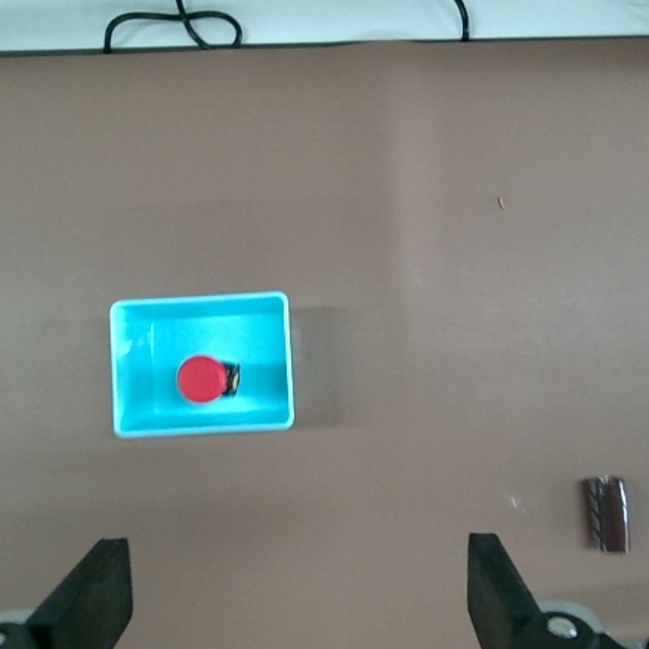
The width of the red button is 1.5 inches.
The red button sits 17.6 inches from the camera.
